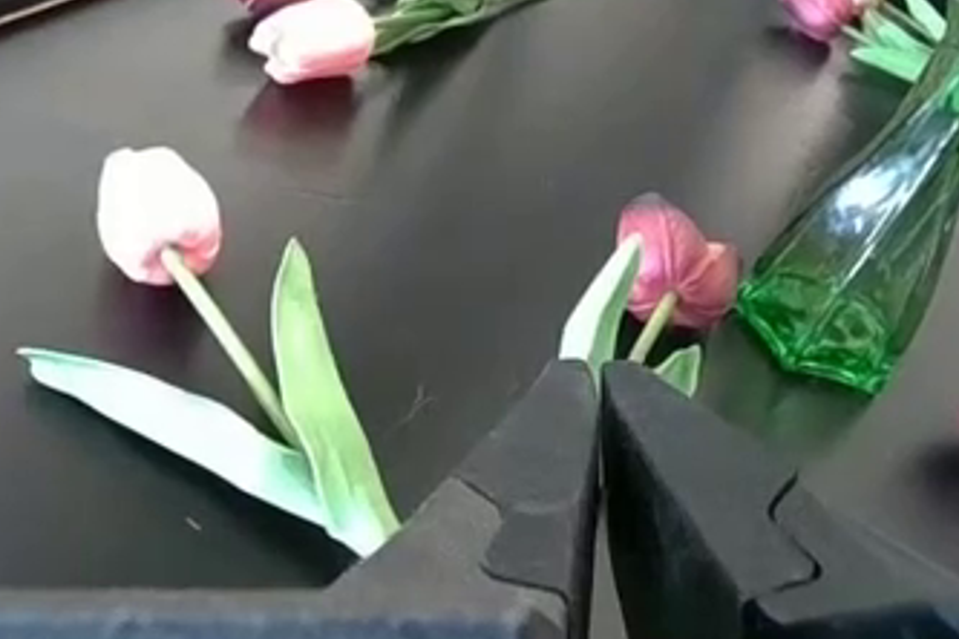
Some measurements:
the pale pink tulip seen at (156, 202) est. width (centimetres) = 3.2
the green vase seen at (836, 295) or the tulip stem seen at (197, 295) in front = tulip stem
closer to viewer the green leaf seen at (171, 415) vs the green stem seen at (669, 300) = green leaf
